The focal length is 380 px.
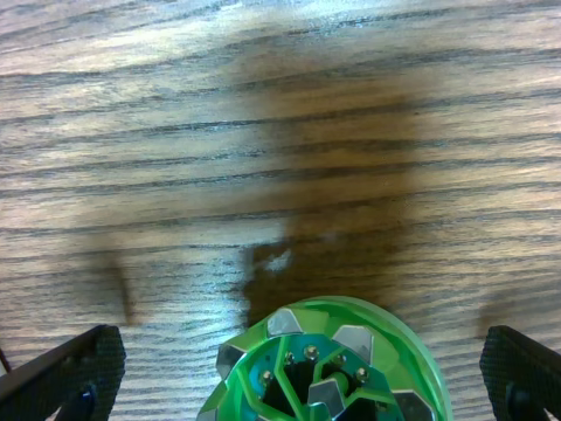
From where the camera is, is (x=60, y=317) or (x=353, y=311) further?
(x=60, y=317)

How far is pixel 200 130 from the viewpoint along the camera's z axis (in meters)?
0.087

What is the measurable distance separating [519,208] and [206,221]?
0.248 ft

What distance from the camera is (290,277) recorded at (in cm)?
9.8

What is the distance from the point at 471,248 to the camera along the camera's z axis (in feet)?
0.302

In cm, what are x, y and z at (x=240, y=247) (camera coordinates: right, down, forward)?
(-1.0, 0.9, 9.6)

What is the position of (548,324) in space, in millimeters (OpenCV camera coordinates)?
(72, 31, 98)

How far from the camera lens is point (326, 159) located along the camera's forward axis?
8.7cm

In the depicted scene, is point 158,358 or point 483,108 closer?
point 483,108

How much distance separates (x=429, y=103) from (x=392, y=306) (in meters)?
0.052

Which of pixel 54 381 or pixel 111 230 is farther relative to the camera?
pixel 111 230

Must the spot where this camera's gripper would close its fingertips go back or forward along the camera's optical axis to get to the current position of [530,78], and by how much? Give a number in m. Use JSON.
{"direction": "back", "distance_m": 0.017}

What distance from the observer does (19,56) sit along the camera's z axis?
0.276 ft

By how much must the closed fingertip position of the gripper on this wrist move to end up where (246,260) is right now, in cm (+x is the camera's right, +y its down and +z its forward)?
(-1.3, -2.2, 0.2)

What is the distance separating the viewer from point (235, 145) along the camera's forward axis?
0.287 feet

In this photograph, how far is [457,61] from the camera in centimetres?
7.8

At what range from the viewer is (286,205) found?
0.092 m

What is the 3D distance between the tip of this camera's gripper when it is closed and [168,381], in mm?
44

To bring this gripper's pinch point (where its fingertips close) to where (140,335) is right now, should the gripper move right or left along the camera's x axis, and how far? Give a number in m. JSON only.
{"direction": "left", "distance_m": 0.043}

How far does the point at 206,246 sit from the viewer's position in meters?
0.097

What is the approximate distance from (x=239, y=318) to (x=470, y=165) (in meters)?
0.070

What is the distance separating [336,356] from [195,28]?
0.073 m

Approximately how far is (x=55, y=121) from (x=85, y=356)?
5.3 centimetres

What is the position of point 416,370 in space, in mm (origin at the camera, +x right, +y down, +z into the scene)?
(28, 32, 75)

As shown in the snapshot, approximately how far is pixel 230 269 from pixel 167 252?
0.017 meters
